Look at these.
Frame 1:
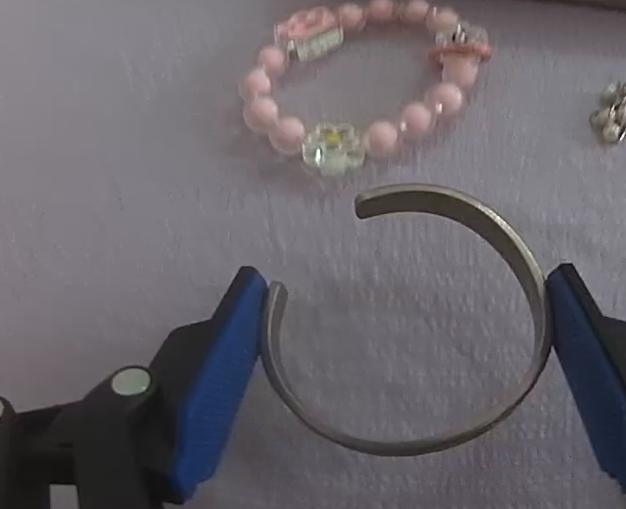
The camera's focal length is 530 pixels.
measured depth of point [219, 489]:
12.5 centimeters.
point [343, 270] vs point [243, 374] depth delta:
4.8 centimeters.
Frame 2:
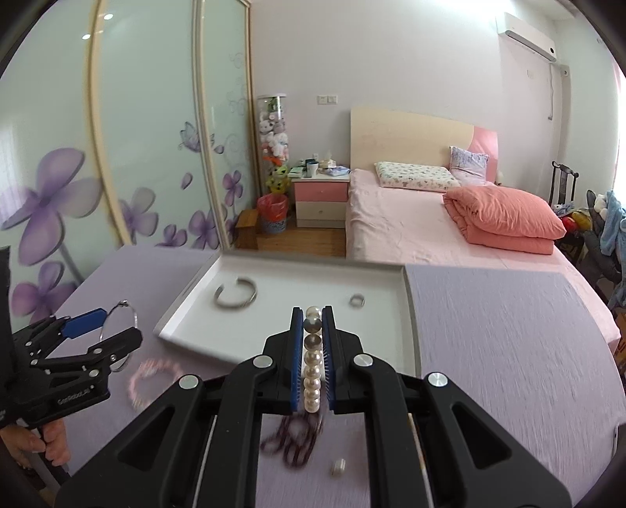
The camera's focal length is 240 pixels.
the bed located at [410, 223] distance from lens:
122.4 centimeters.
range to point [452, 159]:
178.4 centimeters.
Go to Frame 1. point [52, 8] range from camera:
22.8 centimeters.
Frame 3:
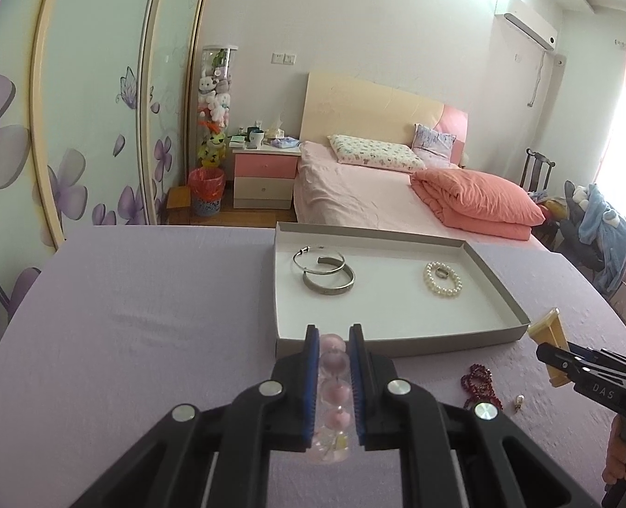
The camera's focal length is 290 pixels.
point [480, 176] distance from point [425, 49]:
135.9 centimeters.
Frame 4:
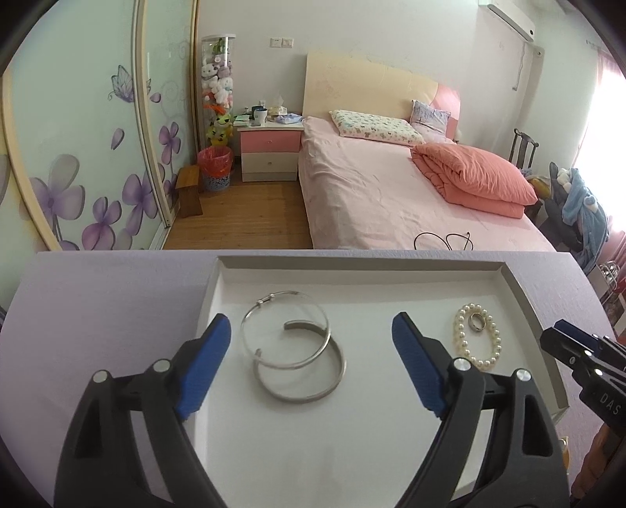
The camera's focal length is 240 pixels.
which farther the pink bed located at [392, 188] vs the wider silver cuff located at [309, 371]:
The pink bed.
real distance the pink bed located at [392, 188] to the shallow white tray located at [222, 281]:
100.1 centimeters.
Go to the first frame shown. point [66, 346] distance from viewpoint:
14.6 centimeters.
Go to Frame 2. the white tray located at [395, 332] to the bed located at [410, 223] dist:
105.7 centimeters.
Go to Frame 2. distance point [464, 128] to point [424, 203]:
109.7 centimeters.
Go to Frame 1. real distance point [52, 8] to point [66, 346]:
17.9 centimeters.
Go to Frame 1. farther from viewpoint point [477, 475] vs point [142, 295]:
Point [142, 295].
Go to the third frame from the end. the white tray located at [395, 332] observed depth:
29.4 centimeters.
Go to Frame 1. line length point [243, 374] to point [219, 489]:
4.5 centimeters.
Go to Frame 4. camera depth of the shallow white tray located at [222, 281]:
19.6 centimeters.
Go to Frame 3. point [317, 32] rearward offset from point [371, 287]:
129.9 centimeters.
